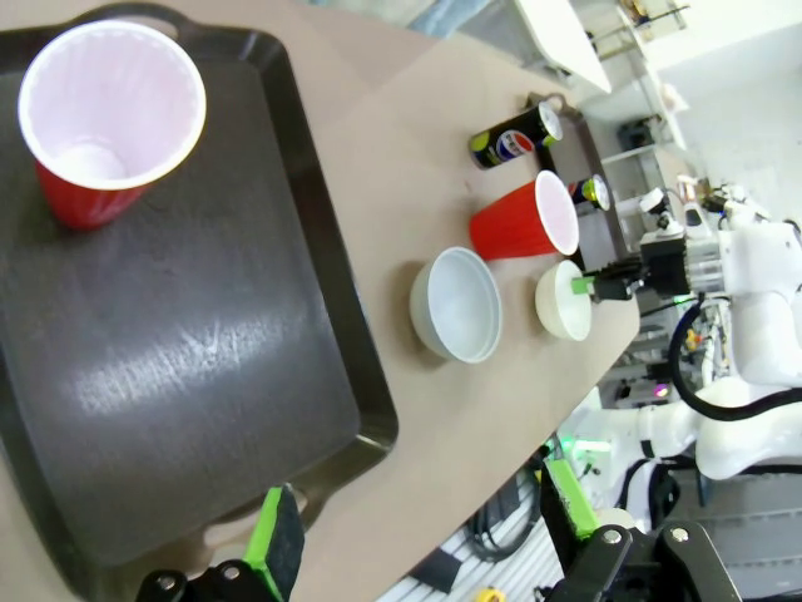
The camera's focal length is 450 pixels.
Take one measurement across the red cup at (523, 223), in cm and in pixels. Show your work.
True size ≈ 7.7 cm
Opposite edges: (521, 187), (526, 256)
Size in the image = sqrt((526 - 521)^2 + (256 - 187)^2) = 69 px
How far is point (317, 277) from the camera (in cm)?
38.4
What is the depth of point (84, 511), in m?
0.22
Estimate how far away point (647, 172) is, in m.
2.85
